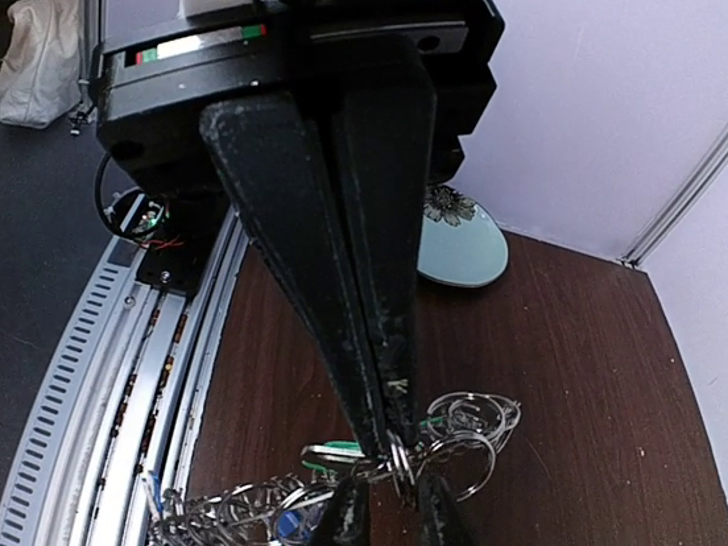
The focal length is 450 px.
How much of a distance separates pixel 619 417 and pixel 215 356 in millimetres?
495

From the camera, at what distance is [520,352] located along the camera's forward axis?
52.6cm

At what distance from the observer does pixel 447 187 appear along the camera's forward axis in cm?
66.8

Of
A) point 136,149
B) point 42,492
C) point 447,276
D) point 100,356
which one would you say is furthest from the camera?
point 447,276

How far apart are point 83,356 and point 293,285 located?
386 millimetres

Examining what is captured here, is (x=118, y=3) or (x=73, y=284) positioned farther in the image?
(x=118, y=3)

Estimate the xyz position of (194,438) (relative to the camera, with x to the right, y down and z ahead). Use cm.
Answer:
(-15.0, 14.6, 35.9)

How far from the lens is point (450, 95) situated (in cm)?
11.1

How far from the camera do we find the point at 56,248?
1.386ft

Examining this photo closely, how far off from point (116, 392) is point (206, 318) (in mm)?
121

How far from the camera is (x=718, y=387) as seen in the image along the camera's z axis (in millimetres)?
530

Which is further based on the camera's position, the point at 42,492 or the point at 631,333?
the point at 631,333

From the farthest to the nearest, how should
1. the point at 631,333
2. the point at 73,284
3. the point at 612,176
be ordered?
the point at 612,176 > the point at 631,333 > the point at 73,284

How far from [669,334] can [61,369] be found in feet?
2.817

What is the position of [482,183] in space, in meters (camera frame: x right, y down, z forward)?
(0.191, -0.144, 0.700)

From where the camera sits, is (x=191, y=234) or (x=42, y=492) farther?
(x=191, y=234)

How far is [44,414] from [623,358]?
71.1cm

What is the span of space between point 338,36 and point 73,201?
1.709 ft

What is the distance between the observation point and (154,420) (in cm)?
35.6

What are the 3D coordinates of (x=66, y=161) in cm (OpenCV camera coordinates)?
(-40.4, -14.5, 50.2)

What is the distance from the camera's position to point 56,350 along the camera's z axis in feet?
1.173

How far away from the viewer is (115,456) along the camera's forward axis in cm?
32.2

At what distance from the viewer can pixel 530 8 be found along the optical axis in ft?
1.587
